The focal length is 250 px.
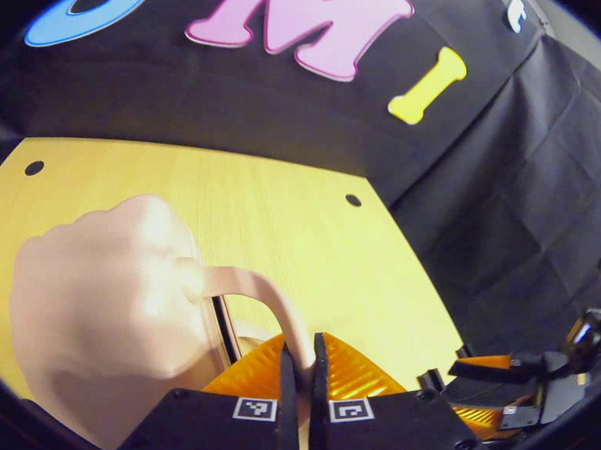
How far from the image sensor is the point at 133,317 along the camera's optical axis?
4.42 inches

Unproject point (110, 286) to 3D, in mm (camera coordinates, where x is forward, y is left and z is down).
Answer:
(119, 121, 45)

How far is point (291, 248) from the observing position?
47.8 centimetres

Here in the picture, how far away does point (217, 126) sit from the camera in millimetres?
474

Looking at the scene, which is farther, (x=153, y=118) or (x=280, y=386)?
(x=153, y=118)

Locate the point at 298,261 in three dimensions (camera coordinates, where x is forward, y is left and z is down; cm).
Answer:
(46.7, 0.3, 7.9)

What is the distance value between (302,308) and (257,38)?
1.787ft

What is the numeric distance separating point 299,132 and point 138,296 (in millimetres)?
532

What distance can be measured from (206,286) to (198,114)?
43.8 cm

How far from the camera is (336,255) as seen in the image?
53.5 cm

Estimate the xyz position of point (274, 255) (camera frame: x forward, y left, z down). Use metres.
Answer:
(0.446, 0.047, 0.063)

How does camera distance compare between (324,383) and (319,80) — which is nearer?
(324,383)

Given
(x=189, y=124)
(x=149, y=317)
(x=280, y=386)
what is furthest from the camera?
(x=189, y=124)

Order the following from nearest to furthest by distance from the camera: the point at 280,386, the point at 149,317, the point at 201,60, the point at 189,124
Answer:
the point at 280,386
the point at 149,317
the point at 201,60
the point at 189,124

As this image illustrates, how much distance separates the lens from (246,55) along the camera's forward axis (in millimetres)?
338

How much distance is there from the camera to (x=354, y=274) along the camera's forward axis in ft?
1.722

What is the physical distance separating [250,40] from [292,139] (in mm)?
295

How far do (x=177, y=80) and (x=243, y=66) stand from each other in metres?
0.128

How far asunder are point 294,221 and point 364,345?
32.4cm

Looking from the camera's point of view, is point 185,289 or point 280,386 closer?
point 280,386

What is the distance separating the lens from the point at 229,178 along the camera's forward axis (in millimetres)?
509

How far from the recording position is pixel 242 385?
82 mm

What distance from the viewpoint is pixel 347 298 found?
1.543 feet
